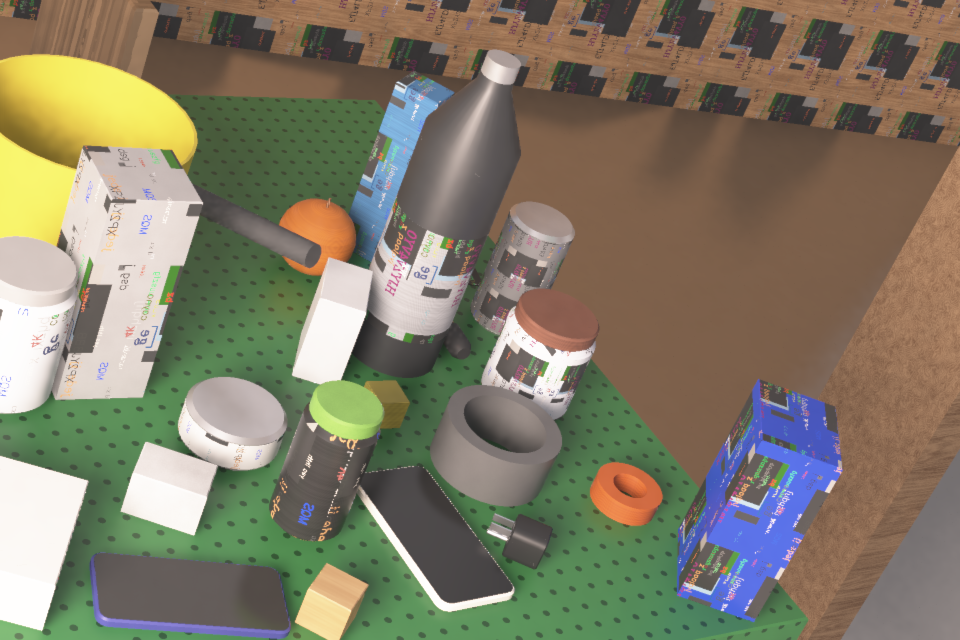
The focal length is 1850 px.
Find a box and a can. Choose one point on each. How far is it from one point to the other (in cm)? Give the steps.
Box: at (392, 157), depth ~ 176.6 cm
Can: at (521, 261), depth ~ 174.4 cm
Offset in the image plane ~ 15.8 cm
Depth offset = 176.6 - 174.4 = 2.2 cm
Total distance = sqrt(offset in the image plane**2 + depth offset**2) = sqrt(15.8**2 + 2.2**2) = 16.0 cm
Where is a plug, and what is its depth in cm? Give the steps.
Position in the image: (522, 539)
Edge pixels: (490, 525), (545, 549)
Span in pixels = sqrt((545 - 490)**2 + (549 - 525)**2) = 60 px
True span ~ 4.9 cm
Distance = focal length * true span / span in pixels = 1850 * 4.9 / 60 = 151.1 cm
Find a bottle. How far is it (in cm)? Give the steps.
Position in the image: (440, 222)
Edge pixels: (379, 371), (506, 53)
Span in pixels = sqrt((506 - 379)**2 + (371 - 53)**2) = 342 px
True span ~ 31.6 cm
Distance = focal length * true span / span in pixels = 1850 * 31.6 / 342 = 170.9 cm
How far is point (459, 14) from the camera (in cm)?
420.7
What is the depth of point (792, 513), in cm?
150.3
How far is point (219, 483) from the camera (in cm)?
147.5
